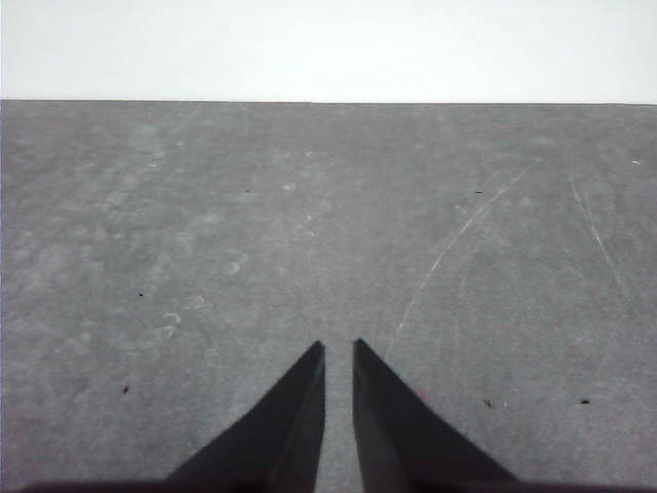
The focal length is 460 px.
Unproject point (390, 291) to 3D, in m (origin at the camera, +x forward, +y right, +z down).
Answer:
(0.330, 0.038, 0.033)

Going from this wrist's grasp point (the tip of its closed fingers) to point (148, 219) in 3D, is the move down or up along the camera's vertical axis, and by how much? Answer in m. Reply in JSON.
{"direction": "up", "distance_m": 0.052}

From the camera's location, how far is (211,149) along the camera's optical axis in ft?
1.779

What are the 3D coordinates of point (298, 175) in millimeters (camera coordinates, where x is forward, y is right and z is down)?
(489, -41, -74)

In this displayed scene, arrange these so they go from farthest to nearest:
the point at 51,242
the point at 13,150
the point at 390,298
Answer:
the point at 13,150, the point at 51,242, the point at 390,298

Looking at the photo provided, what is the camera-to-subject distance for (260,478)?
6.7 centimetres

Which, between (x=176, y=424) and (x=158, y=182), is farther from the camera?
(x=158, y=182)

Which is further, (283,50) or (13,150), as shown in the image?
(283,50)

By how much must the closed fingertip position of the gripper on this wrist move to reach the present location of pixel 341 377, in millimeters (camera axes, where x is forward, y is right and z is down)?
(141, 2, 46)

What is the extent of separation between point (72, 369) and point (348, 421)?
16.0 cm

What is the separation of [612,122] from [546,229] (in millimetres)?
343

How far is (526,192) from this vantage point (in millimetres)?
460

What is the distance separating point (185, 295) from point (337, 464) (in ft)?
0.534

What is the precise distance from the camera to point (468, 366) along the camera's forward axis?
27.3 centimetres

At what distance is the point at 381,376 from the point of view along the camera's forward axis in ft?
0.327

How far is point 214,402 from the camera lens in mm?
249

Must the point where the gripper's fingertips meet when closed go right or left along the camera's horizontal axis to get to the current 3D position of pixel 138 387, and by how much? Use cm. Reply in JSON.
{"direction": "left", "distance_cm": 11.0}

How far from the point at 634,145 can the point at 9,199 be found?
69.1cm

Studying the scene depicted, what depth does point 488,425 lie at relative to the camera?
0.239 m

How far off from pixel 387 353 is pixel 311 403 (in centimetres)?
19.3

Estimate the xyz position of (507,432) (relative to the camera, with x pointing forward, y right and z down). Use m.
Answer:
(0.236, 0.087, 0.095)

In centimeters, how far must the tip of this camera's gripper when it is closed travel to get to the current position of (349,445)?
12.7

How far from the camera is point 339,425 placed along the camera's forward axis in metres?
0.238

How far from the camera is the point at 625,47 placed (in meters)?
0.646

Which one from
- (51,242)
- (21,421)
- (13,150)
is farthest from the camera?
(13,150)

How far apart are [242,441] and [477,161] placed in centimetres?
49.6
